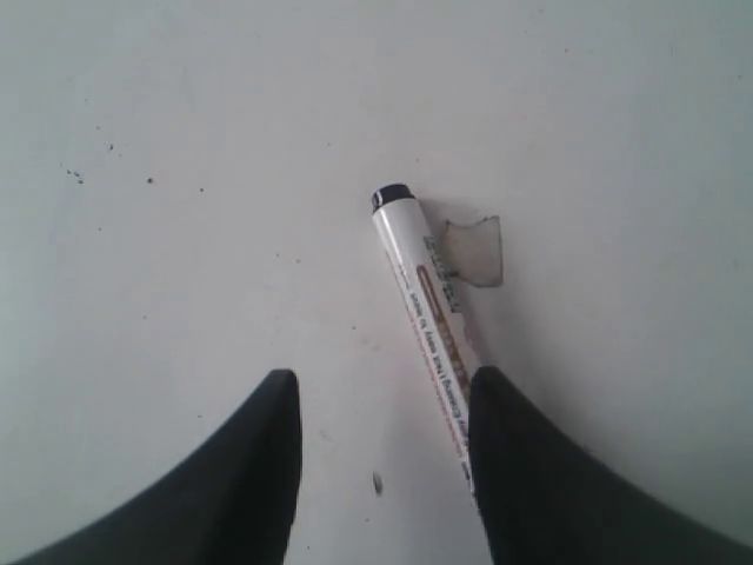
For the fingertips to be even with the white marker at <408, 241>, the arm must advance 51 mm.
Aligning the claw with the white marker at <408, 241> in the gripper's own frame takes 8 mm right and 19 mm up.
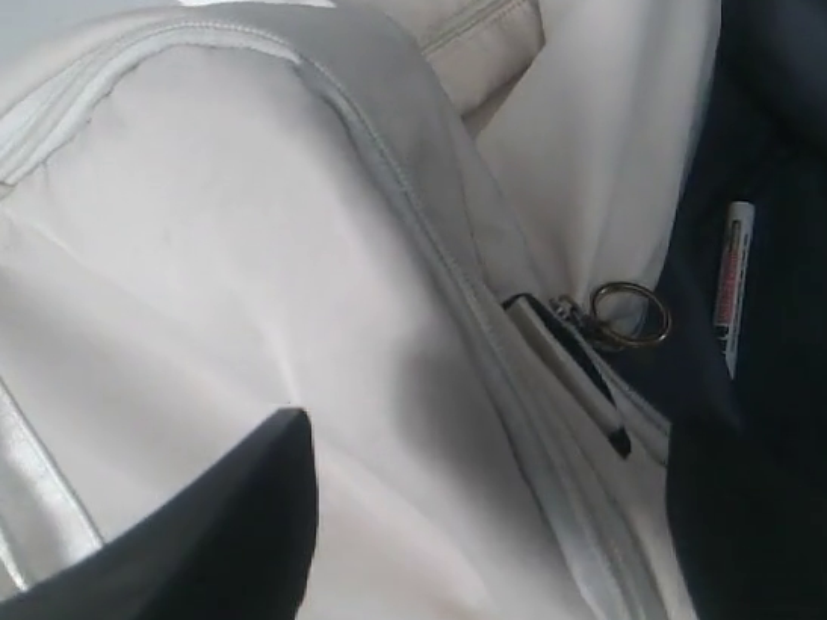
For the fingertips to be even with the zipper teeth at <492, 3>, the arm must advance 283 mm.
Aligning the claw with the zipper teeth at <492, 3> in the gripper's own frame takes 3 mm right and 62 mm up.
